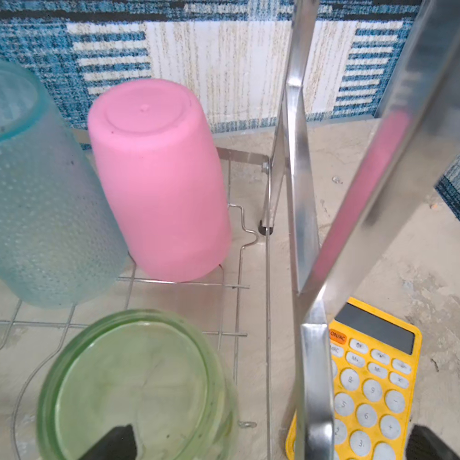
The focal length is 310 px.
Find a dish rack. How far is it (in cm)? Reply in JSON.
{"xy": [451, 56], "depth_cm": 4.5}
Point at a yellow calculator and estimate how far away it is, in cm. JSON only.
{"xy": [375, 343], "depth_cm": 27.3}
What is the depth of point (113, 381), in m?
0.110
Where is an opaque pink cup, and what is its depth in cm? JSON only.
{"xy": [157, 161], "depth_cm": 15.4}
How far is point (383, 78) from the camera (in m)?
0.465
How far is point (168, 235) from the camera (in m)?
0.186
